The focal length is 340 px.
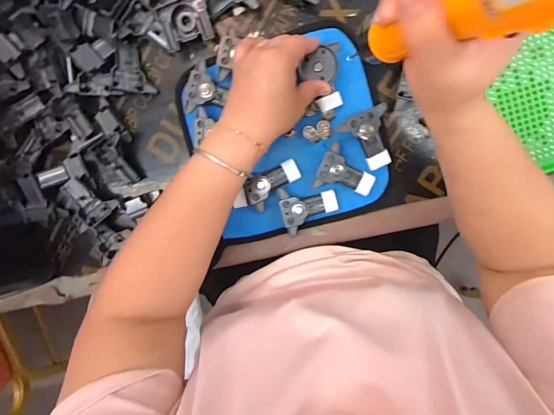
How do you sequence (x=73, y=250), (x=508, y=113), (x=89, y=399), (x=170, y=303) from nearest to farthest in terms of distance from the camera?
(x=89, y=399), (x=170, y=303), (x=508, y=113), (x=73, y=250)

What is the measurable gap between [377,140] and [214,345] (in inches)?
10.43

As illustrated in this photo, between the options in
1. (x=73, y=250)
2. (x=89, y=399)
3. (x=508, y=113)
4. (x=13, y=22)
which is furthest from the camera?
(x=73, y=250)

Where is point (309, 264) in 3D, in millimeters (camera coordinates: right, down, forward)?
(37, 63, 371)

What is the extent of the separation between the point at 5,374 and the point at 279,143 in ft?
3.23

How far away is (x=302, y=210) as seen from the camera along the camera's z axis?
383 millimetres

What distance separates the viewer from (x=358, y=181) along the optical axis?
1.238 ft

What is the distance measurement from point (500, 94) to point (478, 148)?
0.17 meters

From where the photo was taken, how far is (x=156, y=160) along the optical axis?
0.42 meters

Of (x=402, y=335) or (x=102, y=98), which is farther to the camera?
(x=102, y=98)

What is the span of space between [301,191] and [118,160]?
0.22 metres

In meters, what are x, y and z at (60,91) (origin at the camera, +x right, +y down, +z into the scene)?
(-0.241, -0.131, 0.401)

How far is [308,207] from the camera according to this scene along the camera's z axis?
0.38 meters

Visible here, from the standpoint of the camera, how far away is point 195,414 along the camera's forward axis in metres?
0.23

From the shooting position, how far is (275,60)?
0.29m

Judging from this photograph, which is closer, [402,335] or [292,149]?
[402,335]

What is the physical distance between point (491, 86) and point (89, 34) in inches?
17.66

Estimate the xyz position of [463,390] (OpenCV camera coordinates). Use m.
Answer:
(0.124, 0.122, 0.213)

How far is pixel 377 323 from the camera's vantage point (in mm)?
265

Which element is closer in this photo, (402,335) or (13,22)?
(402,335)

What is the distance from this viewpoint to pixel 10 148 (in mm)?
426

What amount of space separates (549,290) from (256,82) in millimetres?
297

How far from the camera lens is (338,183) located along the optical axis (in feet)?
1.27
